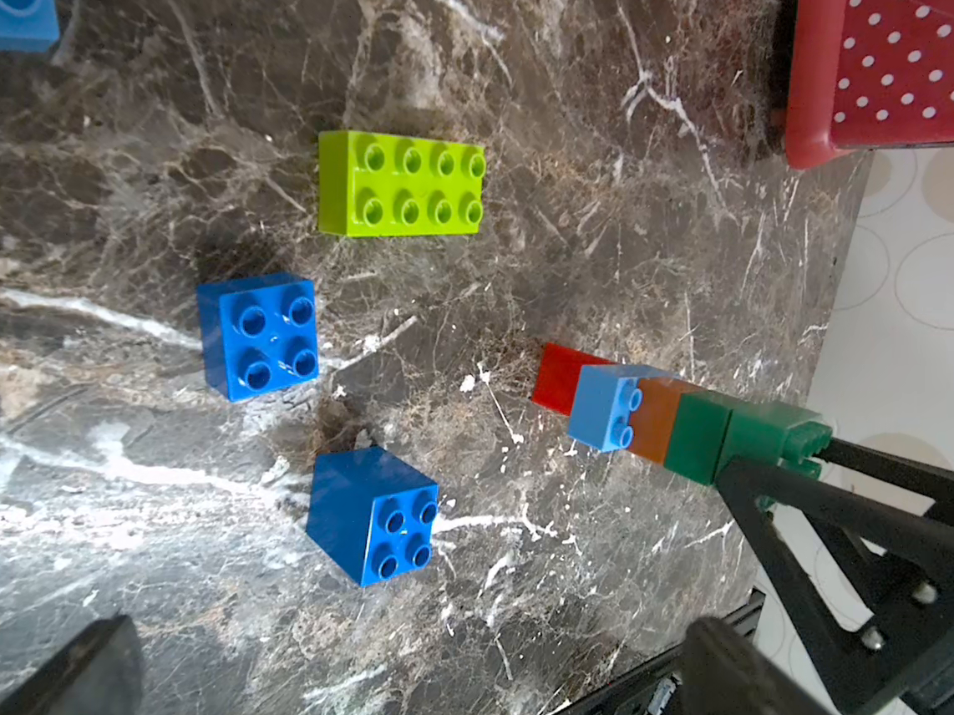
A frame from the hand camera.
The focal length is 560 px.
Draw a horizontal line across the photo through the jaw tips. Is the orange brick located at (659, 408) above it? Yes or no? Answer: yes
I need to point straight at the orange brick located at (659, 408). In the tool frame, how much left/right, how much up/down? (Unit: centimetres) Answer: 10.9 to the right, 4.7 down
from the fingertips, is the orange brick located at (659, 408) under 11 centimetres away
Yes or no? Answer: no
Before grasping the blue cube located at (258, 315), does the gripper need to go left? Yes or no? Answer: yes
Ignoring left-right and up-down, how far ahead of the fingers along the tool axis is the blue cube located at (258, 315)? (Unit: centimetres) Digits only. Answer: 9.0
